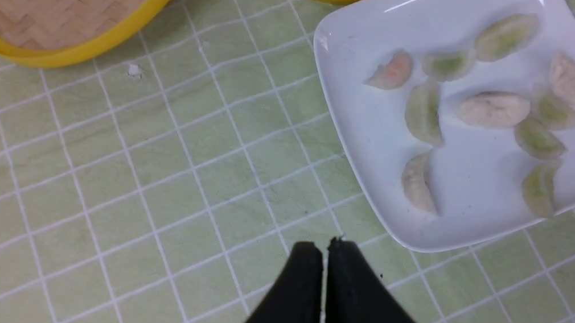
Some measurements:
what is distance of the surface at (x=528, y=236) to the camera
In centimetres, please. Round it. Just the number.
42
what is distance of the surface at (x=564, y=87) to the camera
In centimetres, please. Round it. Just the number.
43
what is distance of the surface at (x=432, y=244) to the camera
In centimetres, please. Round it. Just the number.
41
